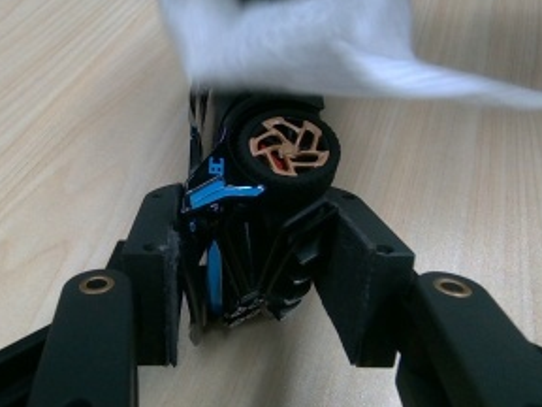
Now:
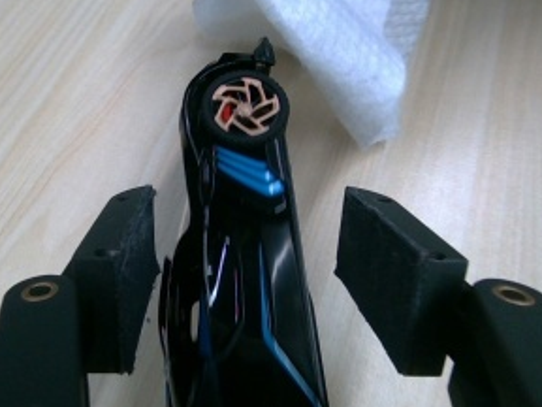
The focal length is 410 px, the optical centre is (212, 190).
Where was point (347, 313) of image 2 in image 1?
hidden
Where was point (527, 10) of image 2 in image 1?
[509, 26]
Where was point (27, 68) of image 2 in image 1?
[63, 55]
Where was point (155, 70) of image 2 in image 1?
[179, 59]
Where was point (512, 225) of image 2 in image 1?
[515, 184]
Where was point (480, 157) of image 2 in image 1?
[479, 130]
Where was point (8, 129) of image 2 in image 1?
[41, 98]
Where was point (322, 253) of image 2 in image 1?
hidden
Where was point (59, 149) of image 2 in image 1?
[87, 115]
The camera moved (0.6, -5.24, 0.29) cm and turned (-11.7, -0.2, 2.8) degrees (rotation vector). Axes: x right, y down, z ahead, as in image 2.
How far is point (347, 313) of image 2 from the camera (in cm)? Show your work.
Match in image 1: hidden, so can't triangulate
Depth ≈ 14.1 cm
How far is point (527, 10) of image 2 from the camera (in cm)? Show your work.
Match in image 1: (509, 26)
Lens distortion: small
Without the rotation = (509, 26) rotated by (11.7, 0.2, -2.8) degrees = (535, -99)
Shift in y = -99 - 10 = -109 px
Pixels from centre = -99 - 190 = -289 px
Depth = (focal length × move down - pixels from centre × move ahead) / shift = (410 × (-5.24) - (-289) × 0.29) / (-109) = (-2148.4 - (-83.81)) / (-109) = -2064.59 / (-109) = 18.9 cm
